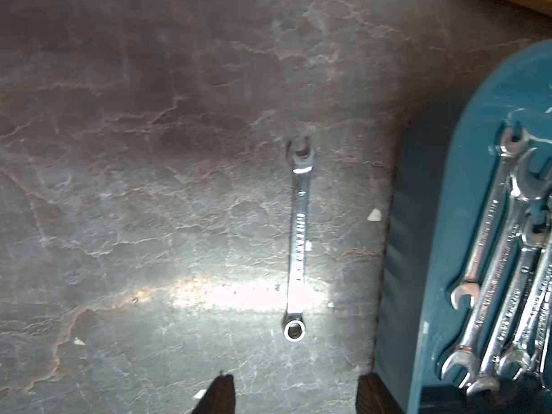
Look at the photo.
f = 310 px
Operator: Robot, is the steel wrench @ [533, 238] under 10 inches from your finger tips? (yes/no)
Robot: yes
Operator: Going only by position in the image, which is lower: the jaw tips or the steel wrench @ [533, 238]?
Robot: In the image, the jaw tips appear lower than the steel wrench @ [533, 238].
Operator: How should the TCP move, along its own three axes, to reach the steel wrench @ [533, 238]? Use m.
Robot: It's 0.171 metres right, 0.025 metres down and 0.127 metres forward.
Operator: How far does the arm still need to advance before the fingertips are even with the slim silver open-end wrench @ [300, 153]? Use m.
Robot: 0.113 metres more.
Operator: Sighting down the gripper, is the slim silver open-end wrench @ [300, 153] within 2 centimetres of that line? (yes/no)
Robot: no
